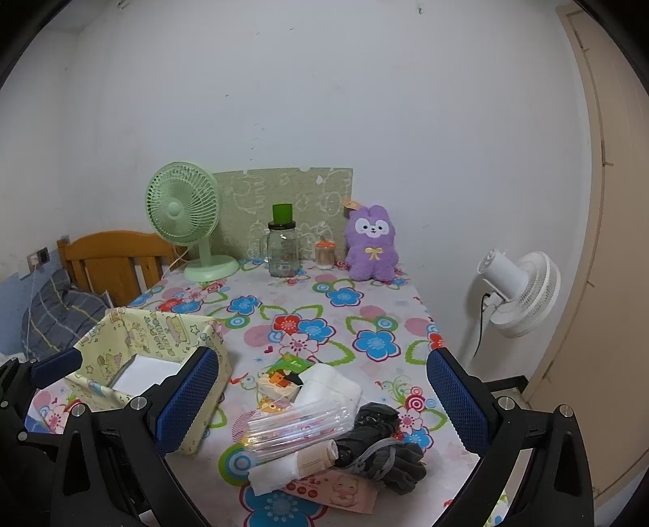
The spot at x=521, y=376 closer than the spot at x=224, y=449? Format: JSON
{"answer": false}
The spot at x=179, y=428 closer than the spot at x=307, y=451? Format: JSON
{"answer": true}
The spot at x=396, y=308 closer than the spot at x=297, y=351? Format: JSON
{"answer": false}
